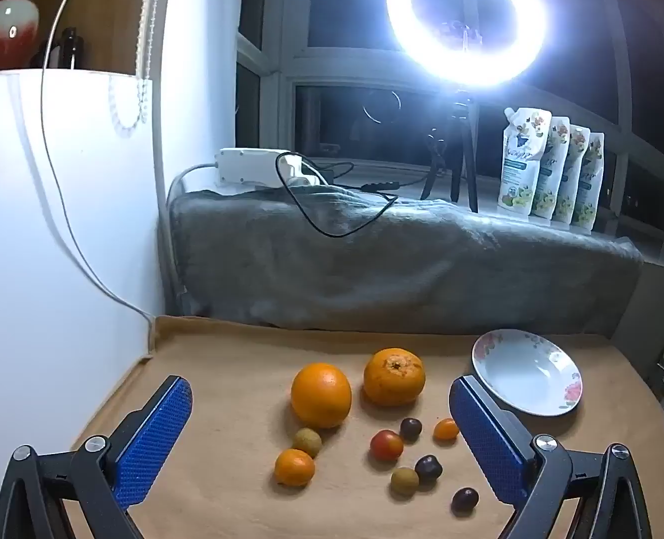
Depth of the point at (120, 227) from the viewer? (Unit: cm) approximately 31.1 centimeters
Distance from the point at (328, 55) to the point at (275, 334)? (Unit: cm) approximately 90.0 centimeters
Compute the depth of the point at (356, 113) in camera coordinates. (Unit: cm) approximately 98.5 centimeters
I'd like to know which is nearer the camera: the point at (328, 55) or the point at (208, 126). the point at (208, 126)
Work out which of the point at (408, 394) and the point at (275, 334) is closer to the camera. the point at (408, 394)
